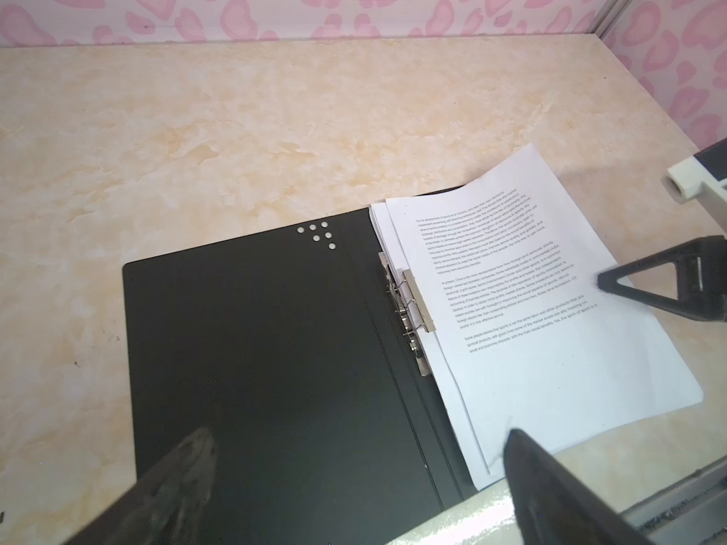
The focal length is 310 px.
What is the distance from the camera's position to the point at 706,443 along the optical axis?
33.6cm

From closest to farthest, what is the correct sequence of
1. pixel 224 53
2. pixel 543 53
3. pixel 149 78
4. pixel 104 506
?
pixel 104 506, pixel 149 78, pixel 224 53, pixel 543 53

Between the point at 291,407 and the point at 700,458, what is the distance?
0.428m

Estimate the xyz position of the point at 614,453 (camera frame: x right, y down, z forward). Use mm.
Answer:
(254, 173, 315)

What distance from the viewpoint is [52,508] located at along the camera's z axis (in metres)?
0.228

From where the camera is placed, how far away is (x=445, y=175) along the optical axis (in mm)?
439

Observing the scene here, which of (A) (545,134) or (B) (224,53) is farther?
(A) (545,134)

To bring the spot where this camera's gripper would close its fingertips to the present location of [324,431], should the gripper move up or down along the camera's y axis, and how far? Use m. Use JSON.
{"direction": "down", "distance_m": 0.086}

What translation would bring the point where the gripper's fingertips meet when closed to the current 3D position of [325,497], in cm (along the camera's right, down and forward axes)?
(-3.0, 12.8, 16.4)

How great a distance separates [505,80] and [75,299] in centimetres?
70.1

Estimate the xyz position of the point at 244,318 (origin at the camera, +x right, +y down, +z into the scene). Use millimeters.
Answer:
(-122, 44, 310)

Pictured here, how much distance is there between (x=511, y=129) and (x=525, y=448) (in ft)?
1.760

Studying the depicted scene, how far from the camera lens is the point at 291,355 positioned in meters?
0.302

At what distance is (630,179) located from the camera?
0.501m

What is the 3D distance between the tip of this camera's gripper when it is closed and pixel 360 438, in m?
0.209

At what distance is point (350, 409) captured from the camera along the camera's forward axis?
0.290 metres

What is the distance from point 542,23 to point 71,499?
3.316 feet

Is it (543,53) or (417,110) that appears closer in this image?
(417,110)

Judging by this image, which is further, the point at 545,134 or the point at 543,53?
the point at 543,53

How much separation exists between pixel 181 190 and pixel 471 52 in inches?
22.36

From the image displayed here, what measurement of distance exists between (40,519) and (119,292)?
174 millimetres

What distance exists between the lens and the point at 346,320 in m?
0.326

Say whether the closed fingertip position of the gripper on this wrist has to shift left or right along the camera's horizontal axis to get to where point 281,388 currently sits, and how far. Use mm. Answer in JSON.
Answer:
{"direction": "left", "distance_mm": 76}

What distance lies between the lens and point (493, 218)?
41.3cm

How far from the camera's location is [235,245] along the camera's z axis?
342 millimetres

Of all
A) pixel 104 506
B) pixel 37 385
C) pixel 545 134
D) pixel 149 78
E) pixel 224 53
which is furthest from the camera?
pixel 545 134

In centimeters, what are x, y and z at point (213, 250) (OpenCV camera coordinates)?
(-16.7, -2.2, 33.5)
